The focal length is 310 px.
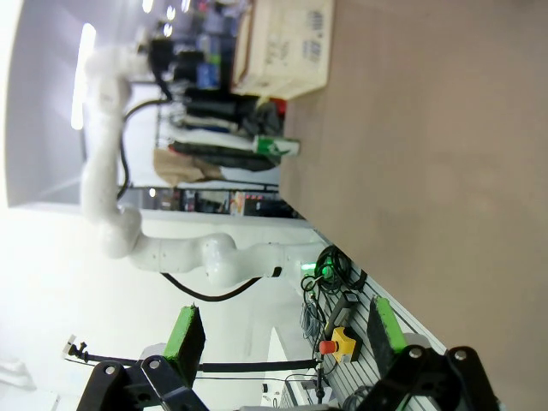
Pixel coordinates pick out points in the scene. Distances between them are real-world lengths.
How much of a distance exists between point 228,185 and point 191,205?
0.537 m

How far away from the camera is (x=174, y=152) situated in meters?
1.710

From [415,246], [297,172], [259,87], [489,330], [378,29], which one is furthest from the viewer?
[297,172]

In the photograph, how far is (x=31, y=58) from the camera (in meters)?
1.457

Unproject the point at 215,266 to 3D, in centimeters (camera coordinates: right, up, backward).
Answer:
(-16.4, -14.9, -86.9)

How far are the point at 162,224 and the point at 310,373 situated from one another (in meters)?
1.181

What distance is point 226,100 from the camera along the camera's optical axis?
66.73 inches

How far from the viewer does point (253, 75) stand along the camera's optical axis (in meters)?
0.706

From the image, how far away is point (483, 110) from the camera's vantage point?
0.279 meters

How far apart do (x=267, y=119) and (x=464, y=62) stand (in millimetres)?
1350

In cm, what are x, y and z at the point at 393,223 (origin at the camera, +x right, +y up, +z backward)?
(18.0, -1.5, -45.6)

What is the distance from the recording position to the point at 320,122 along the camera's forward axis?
0.770 metres

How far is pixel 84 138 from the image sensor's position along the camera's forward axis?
2036mm

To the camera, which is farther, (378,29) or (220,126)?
(220,126)

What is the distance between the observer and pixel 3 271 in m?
1.526

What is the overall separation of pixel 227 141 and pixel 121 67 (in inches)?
41.22

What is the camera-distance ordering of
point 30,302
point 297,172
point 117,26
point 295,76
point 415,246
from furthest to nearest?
point 117,26 > point 30,302 > point 297,172 > point 295,76 > point 415,246

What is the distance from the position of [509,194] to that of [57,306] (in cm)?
224.7

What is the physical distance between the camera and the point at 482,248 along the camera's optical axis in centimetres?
28.2

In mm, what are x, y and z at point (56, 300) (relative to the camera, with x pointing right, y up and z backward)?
(-1395, -557, -1649)

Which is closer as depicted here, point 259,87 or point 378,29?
point 378,29

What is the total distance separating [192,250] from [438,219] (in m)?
0.697
